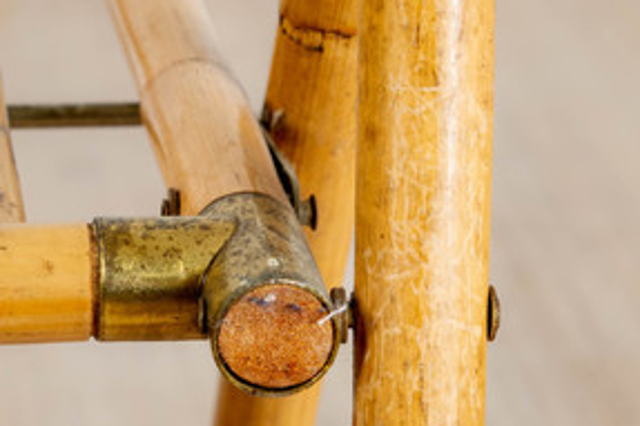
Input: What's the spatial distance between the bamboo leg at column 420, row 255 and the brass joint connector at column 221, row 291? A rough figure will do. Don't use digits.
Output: two inches
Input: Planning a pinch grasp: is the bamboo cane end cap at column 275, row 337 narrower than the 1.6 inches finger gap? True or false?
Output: true
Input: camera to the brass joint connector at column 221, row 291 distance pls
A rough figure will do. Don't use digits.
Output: twenty-two inches
